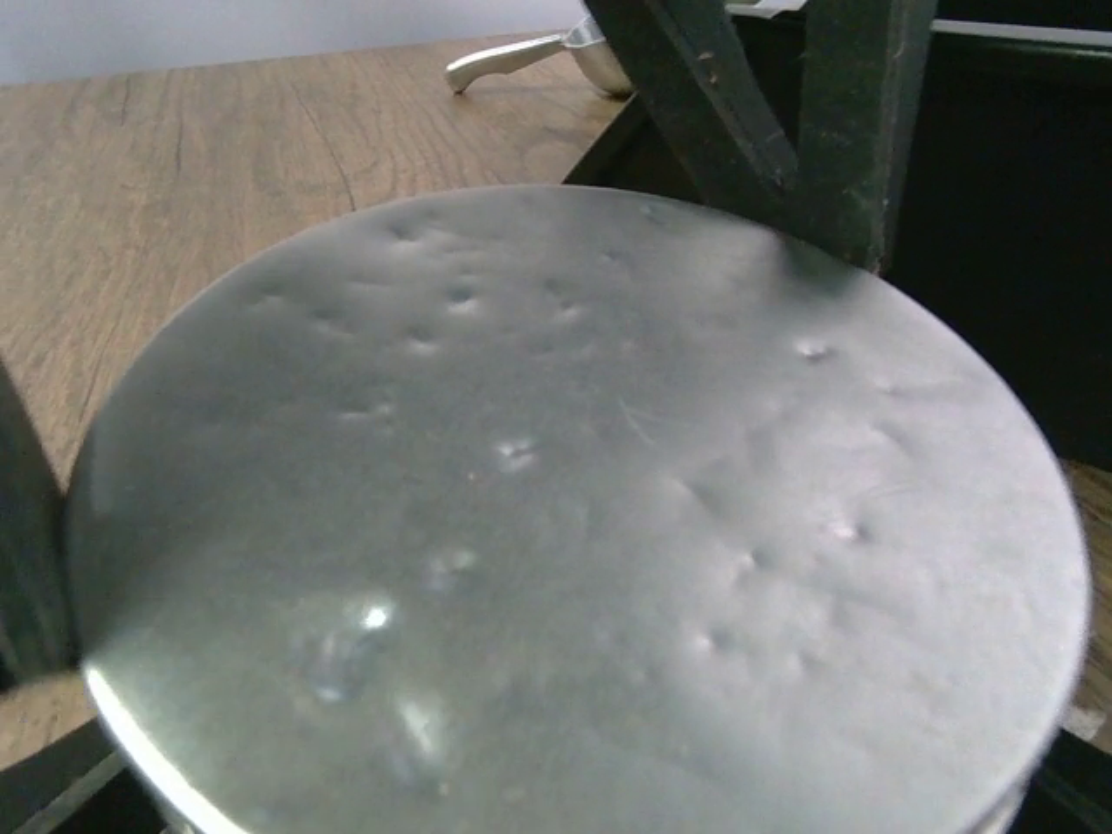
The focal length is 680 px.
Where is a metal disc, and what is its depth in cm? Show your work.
Pixel: (539, 511)
Endpoints: (70, 510), (1072, 510)
Size in the image = 1072 - 70 = 1002 px
Real size ≈ 7.7 cm
Depth = focal length · real size / size in the image = 680 · 7.7 / 1002 = 5.2 cm
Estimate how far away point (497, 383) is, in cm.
6.2
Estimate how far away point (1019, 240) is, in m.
0.123
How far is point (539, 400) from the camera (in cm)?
6.0
